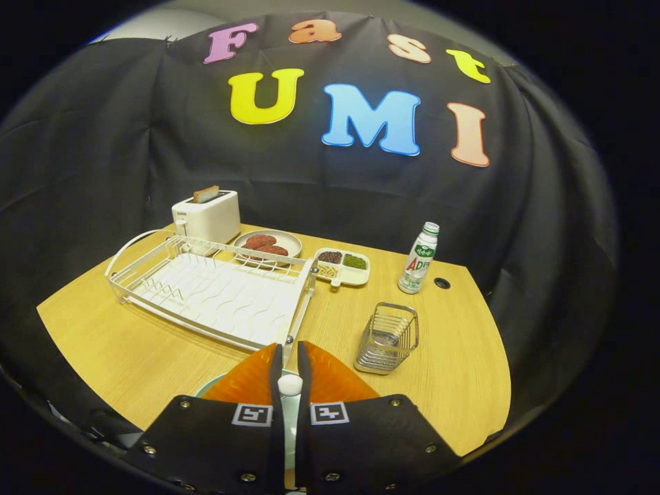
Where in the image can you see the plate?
[291,414]

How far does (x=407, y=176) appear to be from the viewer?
743mm

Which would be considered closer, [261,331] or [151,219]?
[261,331]

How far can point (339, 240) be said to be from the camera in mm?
873

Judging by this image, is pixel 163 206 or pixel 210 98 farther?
pixel 163 206

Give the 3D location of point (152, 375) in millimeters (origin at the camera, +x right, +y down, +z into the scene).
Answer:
(-251, 219, 201)

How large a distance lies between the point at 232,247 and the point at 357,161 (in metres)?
0.539

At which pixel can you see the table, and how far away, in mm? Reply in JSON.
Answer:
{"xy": [122, 344], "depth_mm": 227}

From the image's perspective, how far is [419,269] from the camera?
0.509m

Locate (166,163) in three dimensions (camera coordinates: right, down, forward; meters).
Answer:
(-0.721, -0.463, 0.763)

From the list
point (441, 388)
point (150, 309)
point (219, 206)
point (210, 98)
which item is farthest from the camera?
point (210, 98)

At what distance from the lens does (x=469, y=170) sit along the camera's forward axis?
2.246 feet

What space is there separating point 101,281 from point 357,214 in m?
0.875

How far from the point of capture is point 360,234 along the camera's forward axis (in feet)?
2.797

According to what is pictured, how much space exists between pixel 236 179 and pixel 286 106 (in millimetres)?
389

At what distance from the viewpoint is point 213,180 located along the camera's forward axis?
0.801 metres

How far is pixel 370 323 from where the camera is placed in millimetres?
329

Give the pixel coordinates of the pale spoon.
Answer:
(290, 385)

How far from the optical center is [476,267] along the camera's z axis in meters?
0.825

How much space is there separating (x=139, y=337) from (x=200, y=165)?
80.6 cm
